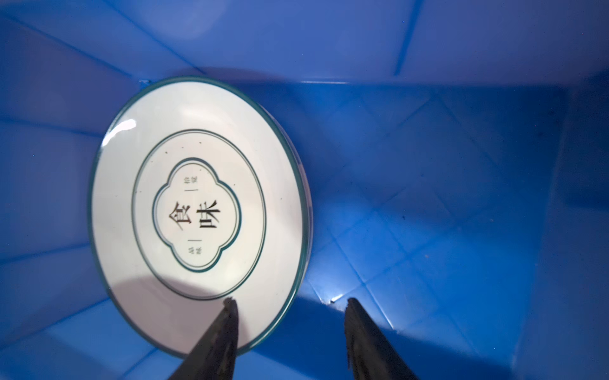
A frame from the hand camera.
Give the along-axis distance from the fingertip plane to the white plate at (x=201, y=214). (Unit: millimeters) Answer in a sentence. The approach depth from the fingertips to the white plate at (x=201, y=214) is about 84 mm.
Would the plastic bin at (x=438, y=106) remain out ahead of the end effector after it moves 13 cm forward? no
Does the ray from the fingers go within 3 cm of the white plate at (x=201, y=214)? no
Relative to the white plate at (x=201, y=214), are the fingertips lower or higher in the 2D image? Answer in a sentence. In the 2D image, the fingertips appear lower than the white plate at (x=201, y=214).
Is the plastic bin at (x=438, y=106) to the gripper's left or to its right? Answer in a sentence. The plastic bin at (x=438, y=106) lies to the gripper's right.
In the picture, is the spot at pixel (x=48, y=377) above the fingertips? No.
